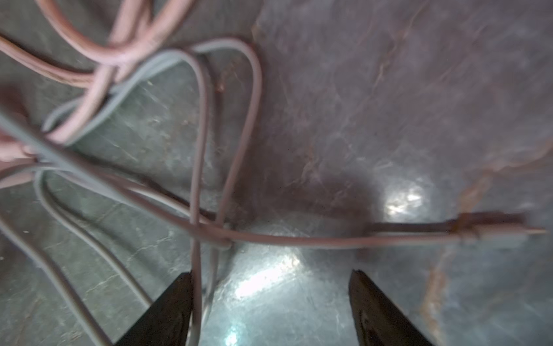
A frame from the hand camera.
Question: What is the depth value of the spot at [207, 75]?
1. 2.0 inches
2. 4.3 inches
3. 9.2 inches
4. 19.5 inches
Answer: 2. 4.3 inches

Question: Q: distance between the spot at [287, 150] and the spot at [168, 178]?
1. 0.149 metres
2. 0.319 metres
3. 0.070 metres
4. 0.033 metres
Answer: 3. 0.070 metres

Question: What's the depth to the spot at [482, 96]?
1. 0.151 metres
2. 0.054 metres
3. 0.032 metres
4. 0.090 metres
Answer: 4. 0.090 metres

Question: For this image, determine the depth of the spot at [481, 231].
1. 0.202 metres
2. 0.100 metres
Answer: 2. 0.100 metres

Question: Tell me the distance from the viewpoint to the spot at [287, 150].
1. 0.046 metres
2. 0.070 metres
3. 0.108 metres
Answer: 3. 0.108 metres

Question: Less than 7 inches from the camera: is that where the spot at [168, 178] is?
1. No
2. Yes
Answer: 2. Yes

